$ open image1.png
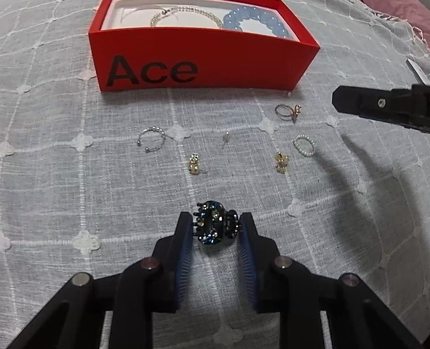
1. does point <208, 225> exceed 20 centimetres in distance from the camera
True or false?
false
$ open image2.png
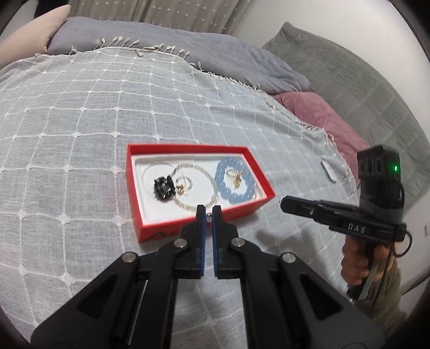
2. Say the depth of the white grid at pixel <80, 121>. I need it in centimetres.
21.3 centimetres
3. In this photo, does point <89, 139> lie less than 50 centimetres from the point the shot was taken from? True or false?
true
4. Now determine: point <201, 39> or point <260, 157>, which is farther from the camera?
point <201, 39>
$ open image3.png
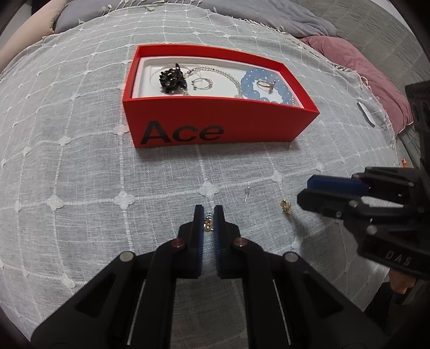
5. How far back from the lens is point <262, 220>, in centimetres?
13.5 centimetres
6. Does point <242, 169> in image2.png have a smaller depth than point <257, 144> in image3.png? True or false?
false
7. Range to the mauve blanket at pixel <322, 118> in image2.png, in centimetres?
66.8 centimetres
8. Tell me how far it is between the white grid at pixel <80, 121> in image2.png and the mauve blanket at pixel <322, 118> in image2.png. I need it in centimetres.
93.7 centimetres
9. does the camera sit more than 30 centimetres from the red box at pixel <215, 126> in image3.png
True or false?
false
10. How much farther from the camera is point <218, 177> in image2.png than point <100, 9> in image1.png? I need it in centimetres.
9.0 centimetres
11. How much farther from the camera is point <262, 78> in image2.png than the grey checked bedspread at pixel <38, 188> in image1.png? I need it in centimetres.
64.9 centimetres
